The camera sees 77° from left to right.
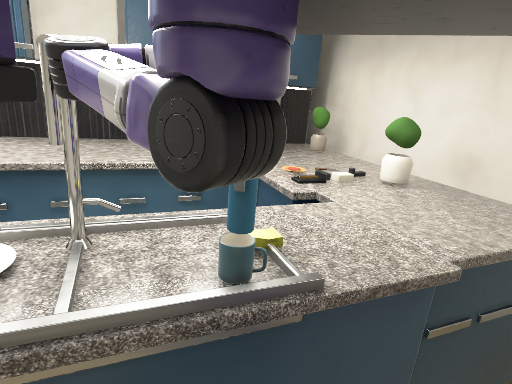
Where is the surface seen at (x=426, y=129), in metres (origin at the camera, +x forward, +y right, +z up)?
(2.596, 1.385, 0.508)

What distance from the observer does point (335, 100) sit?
12.021 feet

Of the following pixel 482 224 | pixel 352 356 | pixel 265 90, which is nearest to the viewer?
pixel 265 90

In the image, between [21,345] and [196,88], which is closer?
[196,88]

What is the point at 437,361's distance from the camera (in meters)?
1.39

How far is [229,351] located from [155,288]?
0.25 m

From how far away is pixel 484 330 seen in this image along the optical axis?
4.835 ft

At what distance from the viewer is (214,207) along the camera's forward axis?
2557mm

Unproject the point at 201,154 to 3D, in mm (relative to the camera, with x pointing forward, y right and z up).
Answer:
(303, -52, 36)

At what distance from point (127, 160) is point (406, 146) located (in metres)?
1.86

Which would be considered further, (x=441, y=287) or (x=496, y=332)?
(x=496, y=332)

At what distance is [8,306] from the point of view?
0.70 m

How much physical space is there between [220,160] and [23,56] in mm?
3089

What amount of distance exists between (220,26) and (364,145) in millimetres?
3214

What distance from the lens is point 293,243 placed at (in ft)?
3.70

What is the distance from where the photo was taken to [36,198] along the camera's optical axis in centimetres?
205.8

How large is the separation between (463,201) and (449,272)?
1043 millimetres

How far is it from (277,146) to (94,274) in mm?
714

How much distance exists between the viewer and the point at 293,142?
371.1cm

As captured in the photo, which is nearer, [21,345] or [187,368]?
[21,345]

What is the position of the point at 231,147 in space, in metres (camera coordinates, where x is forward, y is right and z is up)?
(0.296, -0.023, 0.041)

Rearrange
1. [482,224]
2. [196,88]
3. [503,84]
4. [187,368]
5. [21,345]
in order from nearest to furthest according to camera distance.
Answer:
[196,88] < [21,345] < [187,368] < [482,224] < [503,84]

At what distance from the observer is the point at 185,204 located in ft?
8.06
